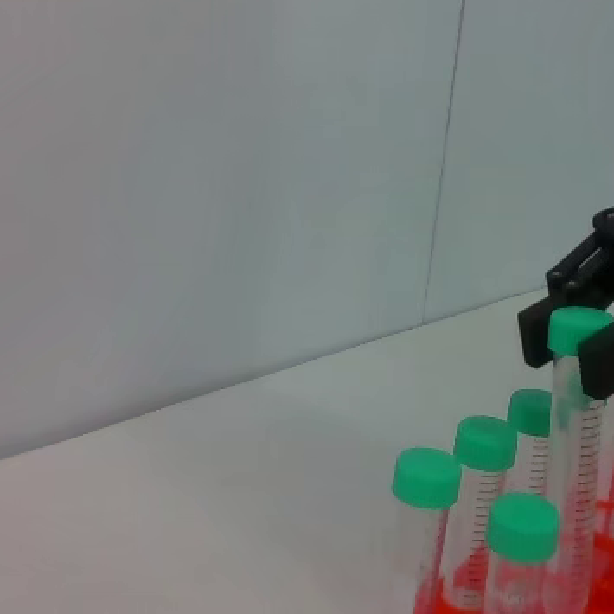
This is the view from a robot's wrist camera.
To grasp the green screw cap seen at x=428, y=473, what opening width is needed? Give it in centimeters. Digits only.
2.0
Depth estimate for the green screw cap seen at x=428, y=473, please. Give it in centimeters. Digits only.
32.3
